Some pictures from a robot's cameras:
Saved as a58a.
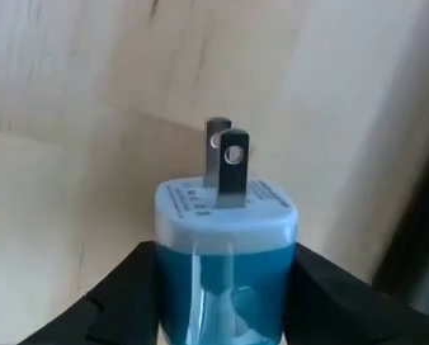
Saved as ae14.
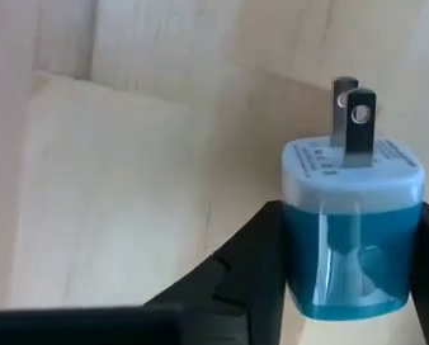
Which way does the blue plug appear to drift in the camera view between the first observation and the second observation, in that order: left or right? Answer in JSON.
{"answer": "right"}
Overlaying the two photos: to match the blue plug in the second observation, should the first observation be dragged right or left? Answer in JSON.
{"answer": "right"}
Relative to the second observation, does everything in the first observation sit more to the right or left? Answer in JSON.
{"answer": "left"}
